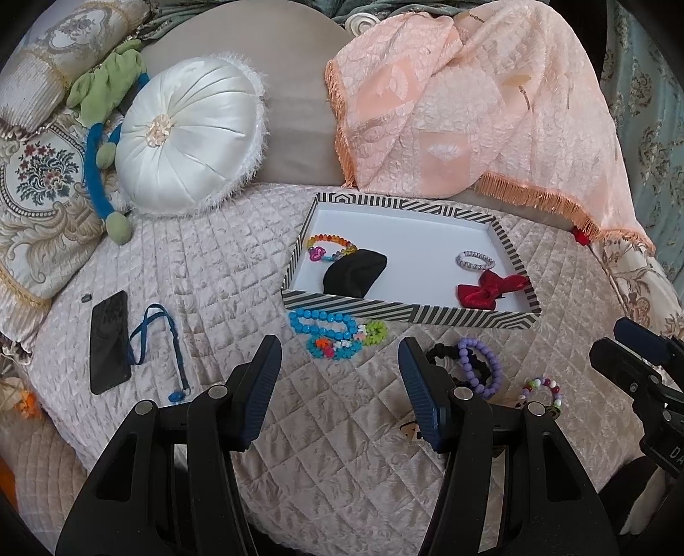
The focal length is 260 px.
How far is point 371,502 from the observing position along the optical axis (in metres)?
0.17

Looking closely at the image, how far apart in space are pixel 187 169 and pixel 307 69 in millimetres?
323

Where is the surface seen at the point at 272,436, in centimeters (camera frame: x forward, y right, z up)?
(20.4, -5.9, -14.1)

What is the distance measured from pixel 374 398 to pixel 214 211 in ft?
1.45

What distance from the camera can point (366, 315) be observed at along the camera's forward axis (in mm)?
298

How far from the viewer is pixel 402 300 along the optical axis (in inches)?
12.65

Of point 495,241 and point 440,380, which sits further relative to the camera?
point 495,241

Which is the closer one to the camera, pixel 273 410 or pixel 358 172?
pixel 273 410

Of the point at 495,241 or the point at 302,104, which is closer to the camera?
the point at 495,241

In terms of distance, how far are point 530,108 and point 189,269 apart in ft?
2.35

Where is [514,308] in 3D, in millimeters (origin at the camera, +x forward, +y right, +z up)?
(309, 246, -39)

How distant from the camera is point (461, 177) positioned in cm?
46.3

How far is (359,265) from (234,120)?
1.193ft

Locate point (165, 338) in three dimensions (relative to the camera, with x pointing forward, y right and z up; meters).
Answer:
(0.267, -0.212, -0.071)

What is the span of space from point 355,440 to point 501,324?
0.23m

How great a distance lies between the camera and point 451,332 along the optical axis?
0.29 m

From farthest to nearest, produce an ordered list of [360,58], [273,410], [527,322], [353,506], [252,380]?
[360,58], [527,322], [273,410], [353,506], [252,380]

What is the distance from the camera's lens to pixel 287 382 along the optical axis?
24.4 centimetres

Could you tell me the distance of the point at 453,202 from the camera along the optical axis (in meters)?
0.52

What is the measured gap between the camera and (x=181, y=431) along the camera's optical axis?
0.200ft

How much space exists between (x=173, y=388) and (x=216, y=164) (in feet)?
1.25

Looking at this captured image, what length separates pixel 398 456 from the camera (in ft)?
0.63

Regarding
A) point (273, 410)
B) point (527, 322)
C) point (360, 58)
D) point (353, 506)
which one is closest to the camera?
point (353, 506)
